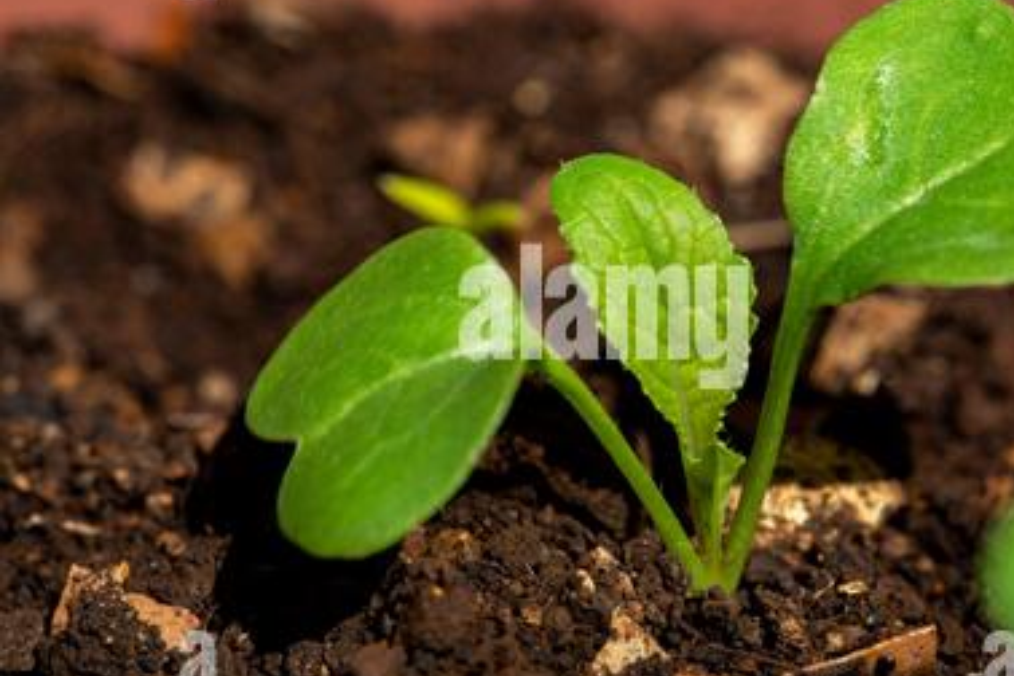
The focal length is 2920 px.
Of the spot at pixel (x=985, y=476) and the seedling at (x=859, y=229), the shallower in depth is the seedling at (x=859, y=229).
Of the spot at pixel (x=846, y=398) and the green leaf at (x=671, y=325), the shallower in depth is the green leaf at (x=671, y=325).
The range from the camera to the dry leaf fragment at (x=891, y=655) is 0.153 meters.
